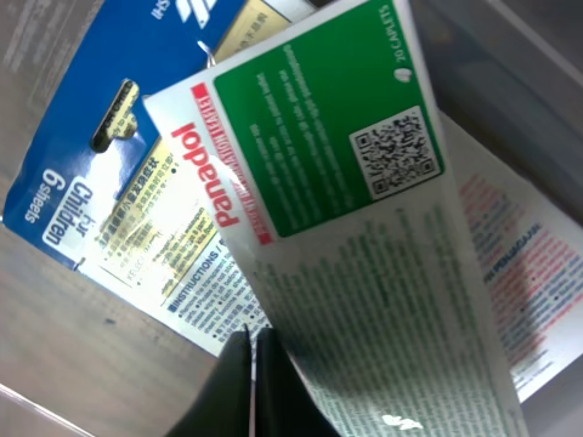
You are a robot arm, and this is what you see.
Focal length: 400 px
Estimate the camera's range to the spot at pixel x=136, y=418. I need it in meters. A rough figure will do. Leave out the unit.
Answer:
0.18
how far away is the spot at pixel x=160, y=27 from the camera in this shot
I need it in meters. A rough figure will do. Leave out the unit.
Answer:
0.09
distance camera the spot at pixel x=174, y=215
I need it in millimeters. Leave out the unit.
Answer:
112
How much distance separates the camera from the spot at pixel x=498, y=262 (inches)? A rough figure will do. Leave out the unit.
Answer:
5
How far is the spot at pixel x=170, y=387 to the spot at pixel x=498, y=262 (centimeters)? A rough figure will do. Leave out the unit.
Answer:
14
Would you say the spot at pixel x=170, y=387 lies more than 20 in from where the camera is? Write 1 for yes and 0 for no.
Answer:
0
